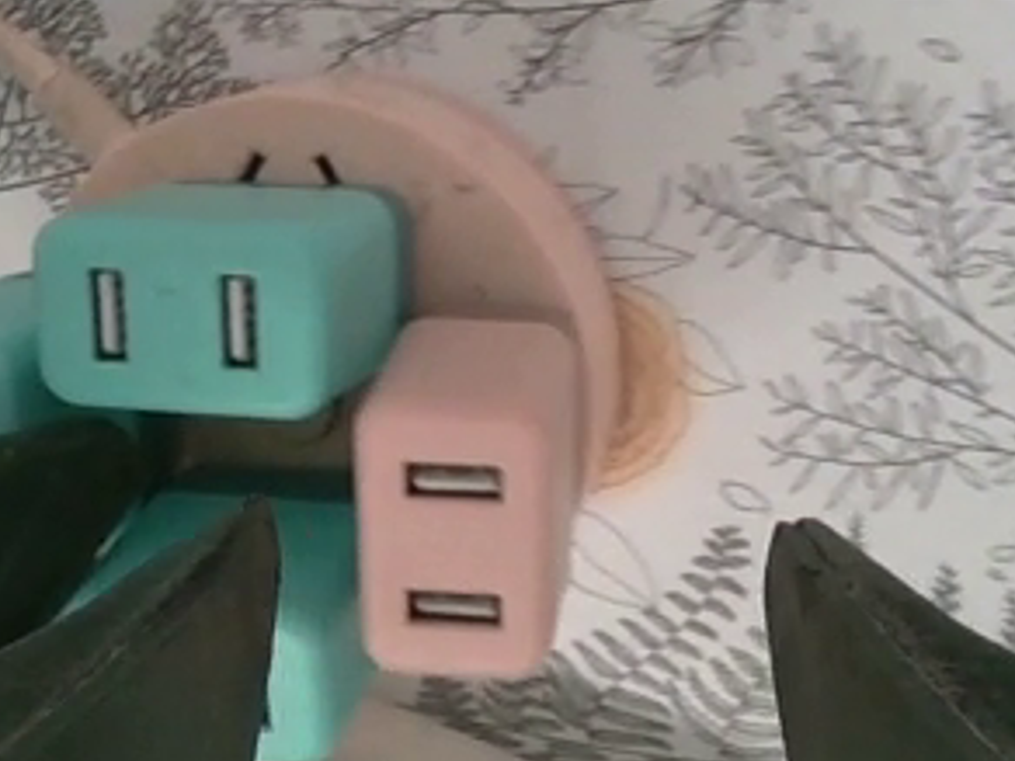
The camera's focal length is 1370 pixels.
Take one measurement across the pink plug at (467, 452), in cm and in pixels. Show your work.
Real span ≈ 4.9 cm
Edges: (467, 321), (467, 675)
Span in pixels = 675 - 321 = 354 px
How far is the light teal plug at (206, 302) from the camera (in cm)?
18.8
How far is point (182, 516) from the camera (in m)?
0.202
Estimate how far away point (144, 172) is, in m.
0.214
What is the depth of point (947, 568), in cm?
24.4
